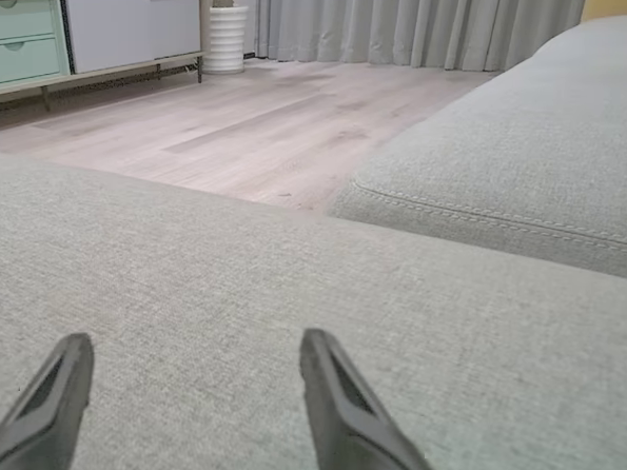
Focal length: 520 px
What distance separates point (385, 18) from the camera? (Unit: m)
3.537 metres
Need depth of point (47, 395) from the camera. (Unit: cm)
7.9 centimetres
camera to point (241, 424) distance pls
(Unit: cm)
12.0 centimetres
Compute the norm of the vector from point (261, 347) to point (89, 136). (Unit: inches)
78.6 inches
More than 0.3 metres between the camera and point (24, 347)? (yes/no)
no
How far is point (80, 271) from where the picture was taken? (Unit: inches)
7.4 inches
